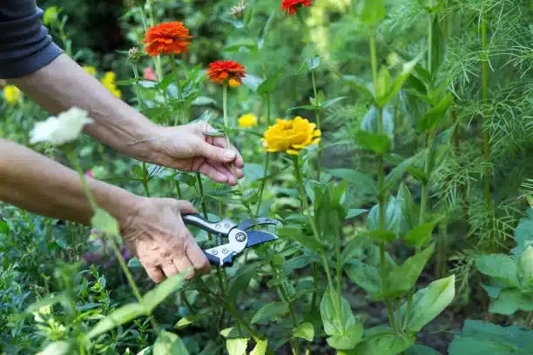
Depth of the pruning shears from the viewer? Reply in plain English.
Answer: In this image, the depth of the pruning shears is roughly 1.60 m.
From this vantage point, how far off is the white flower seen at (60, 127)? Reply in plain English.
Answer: In this image, the depth of the white flower seen at (60, 127) is roughly 1.24 m.
